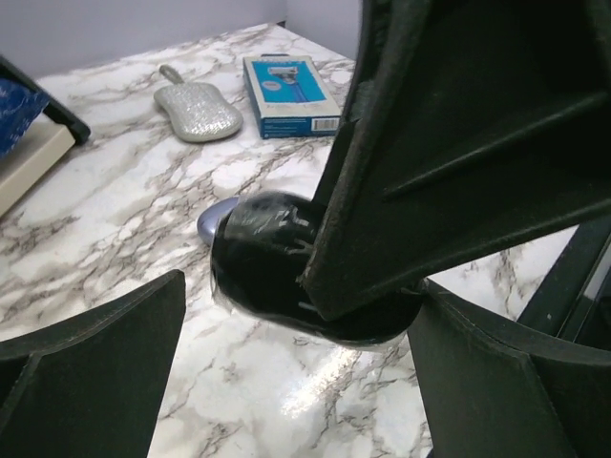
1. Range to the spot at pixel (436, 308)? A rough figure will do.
0.11 m
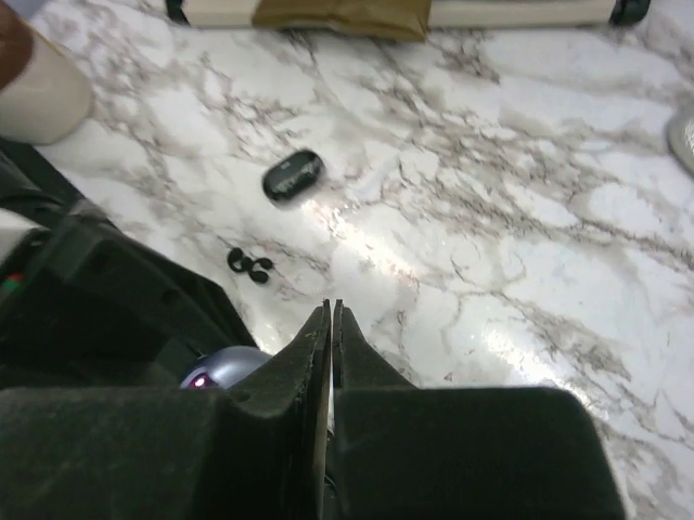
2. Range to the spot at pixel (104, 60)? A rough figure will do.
0.52 m
